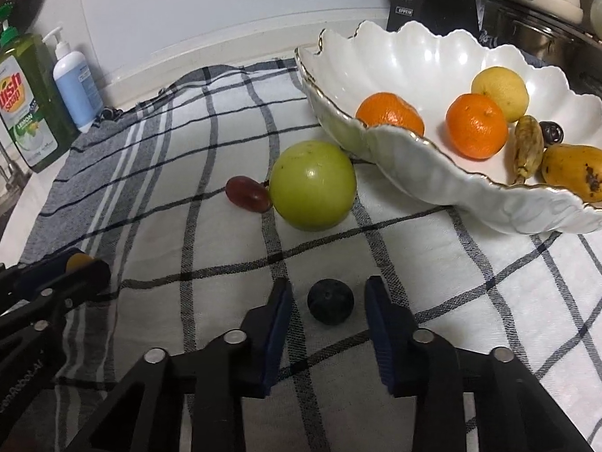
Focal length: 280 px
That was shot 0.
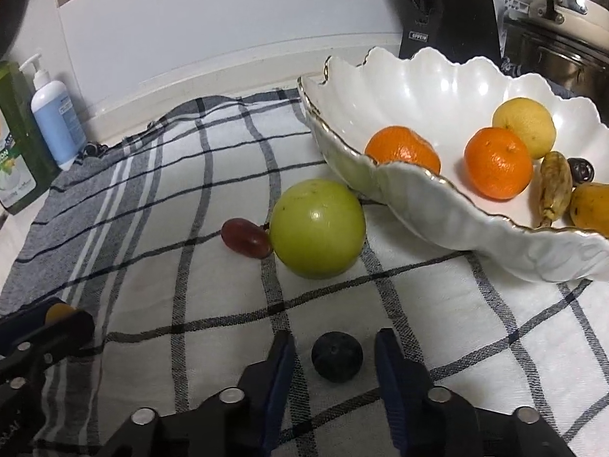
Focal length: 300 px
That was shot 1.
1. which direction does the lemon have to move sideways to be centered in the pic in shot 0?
Left
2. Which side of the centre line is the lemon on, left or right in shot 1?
Right
